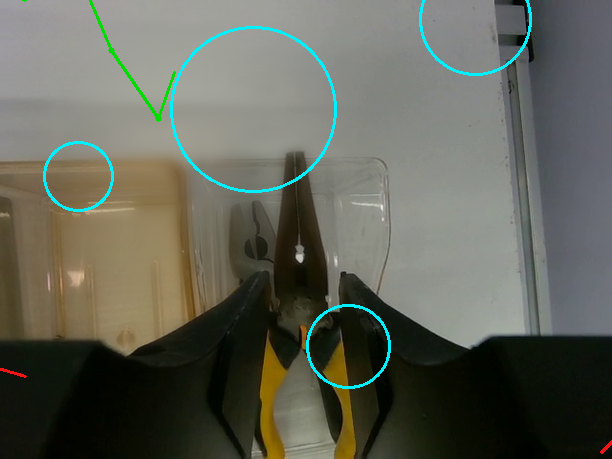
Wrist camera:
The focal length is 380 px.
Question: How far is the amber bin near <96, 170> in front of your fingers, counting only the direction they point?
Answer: 2.2 inches

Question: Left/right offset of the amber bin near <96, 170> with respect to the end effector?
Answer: left: 3.9 inches

